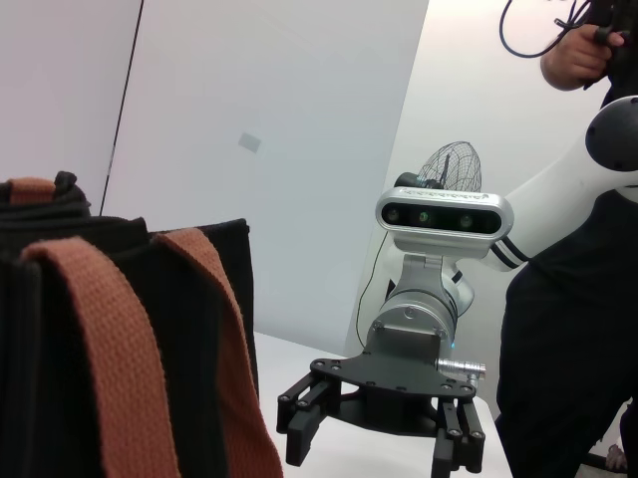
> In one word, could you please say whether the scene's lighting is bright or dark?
Bright
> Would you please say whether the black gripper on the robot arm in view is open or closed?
It is open.
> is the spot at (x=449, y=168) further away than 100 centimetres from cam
yes
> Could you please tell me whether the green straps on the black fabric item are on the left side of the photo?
The straps on the black fabric item at the left are orange-brown, not green.
